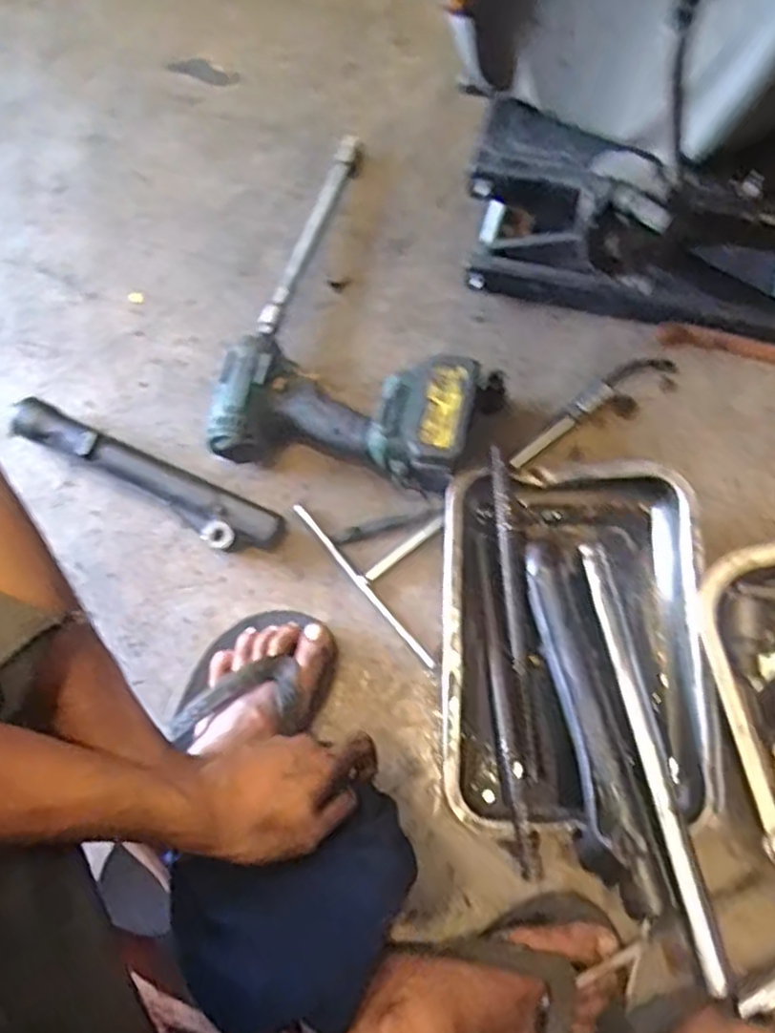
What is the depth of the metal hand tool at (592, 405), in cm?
73.9
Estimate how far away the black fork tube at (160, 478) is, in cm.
73.2
